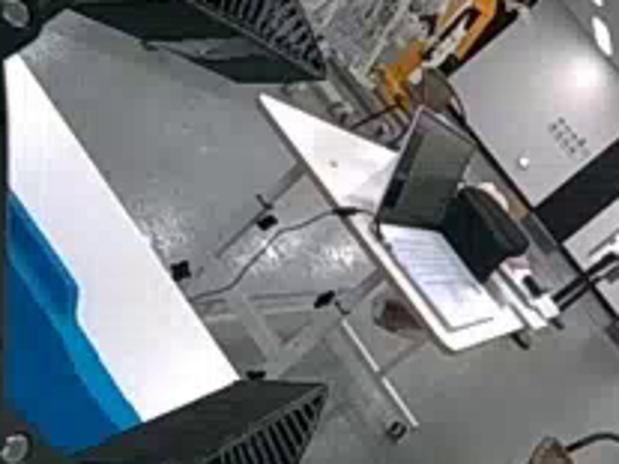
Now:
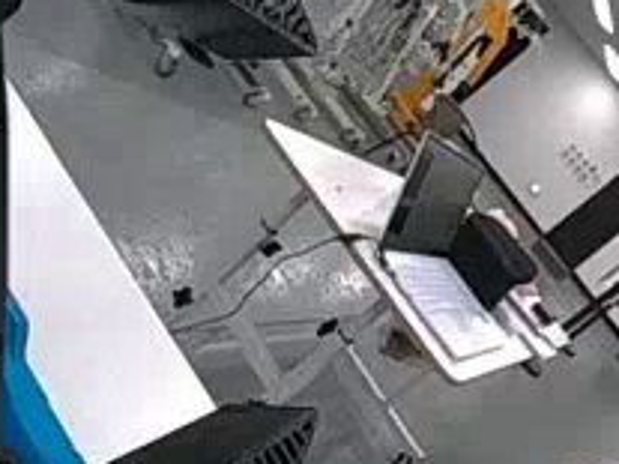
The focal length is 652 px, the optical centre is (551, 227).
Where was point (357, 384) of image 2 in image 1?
[351, 355]
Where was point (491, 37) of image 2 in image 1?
[479, 9]
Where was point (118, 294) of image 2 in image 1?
[138, 265]
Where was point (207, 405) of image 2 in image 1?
[230, 376]
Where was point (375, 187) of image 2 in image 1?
[368, 161]
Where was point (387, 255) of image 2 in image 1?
[382, 229]
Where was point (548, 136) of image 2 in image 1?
[536, 109]
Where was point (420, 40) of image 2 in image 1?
[407, 13]
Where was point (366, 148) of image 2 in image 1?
[354, 121]
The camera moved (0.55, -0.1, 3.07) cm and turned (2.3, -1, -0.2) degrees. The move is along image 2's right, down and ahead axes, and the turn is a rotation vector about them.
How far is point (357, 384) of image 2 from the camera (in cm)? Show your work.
Match in image 1: (351, 355)
Lens distortion: small
With the camera's turn undone = (351, 355) rotated by (-2.3, 1, 0.2) degrees = (361, 381)
Disparity in x = 361 - 357 = 4 px, too small to triangulate
Estimated depth ≈ 240.8 cm
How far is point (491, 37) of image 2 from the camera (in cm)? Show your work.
Match in image 1: (479, 9)
Lens distortion: small
With the camera's turn undone = (479, 9) rotated by (-2.3, 1, 0.2) degrees = (492, 38)
Disparity in x = 492 - 491 = 1 px, too small to triangulate
Estimated depth ≈ 635.0 cm
